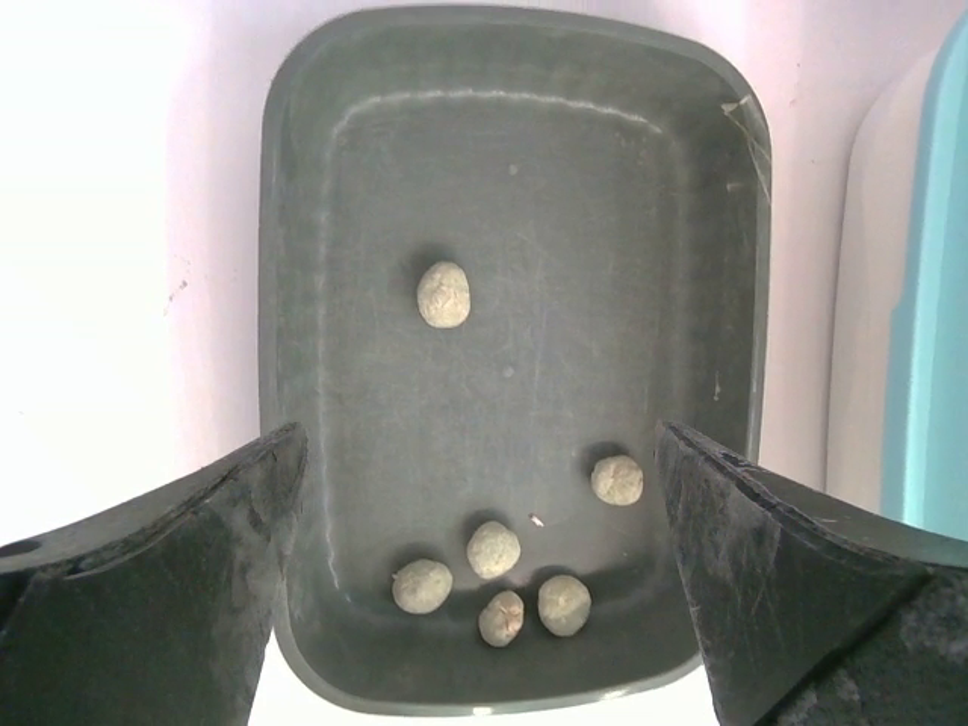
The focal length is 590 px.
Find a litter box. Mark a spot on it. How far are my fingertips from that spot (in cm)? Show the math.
Where the fingertips would meet: at (479, 437), depth: about 14.9 cm
Litter box: at (580, 159), depth: about 34.8 cm
Ahead = object depth - fingertip depth = 34.8 - 14.9 = 19.9 cm
Right of the fingertips: about 5.6 cm
Down from the fingertips: about -14.0 cm
Distance = sqrt(ahead^2 + right^2 + down^2) = sqrt(19.9^2 + 5.6^2 + (-14.0)^2) = 25.0 cm
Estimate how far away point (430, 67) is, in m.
0.307
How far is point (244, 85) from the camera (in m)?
0.318
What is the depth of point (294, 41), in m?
0.320
